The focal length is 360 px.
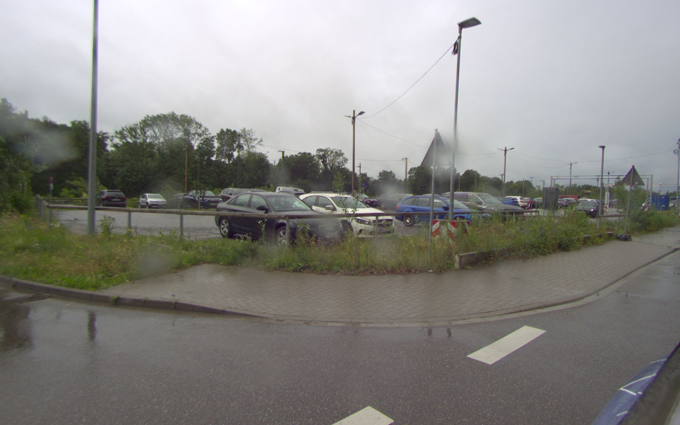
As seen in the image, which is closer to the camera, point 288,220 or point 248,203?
point 288,220

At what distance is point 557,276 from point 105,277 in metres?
8.52

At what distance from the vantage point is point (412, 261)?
7591 millimetres

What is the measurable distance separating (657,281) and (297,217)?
742cm

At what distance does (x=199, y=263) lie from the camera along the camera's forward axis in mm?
7638

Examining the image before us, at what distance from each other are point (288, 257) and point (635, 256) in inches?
376

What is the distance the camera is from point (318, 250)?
7.92 metres

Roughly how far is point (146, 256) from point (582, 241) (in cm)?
1296

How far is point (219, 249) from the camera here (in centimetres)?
806

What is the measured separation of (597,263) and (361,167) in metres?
55.3

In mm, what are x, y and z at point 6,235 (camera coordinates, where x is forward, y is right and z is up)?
(8411, -7715, -513)

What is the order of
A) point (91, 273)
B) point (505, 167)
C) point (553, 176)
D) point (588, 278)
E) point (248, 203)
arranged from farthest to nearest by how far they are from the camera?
point (505, 167) → point (553, 176) → point (248, 203) → point (588, 278) → point (91, 273)

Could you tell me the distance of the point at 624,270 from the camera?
7979mm

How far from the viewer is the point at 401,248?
343 inches

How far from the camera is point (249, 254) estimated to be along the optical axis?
312 inches

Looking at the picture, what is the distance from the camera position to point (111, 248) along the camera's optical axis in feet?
23.6

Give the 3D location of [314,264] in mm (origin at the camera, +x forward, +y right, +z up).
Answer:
(7458, -519, -1017)

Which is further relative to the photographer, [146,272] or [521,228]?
[521,228]

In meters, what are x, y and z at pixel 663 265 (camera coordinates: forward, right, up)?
(8.89, 7.87, -1.24)

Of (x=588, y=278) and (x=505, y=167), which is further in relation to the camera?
(x=505, y=167)

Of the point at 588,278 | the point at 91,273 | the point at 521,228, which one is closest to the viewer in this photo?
the point at 91,273

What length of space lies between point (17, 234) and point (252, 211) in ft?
18.3

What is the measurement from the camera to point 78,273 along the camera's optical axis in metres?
6.42
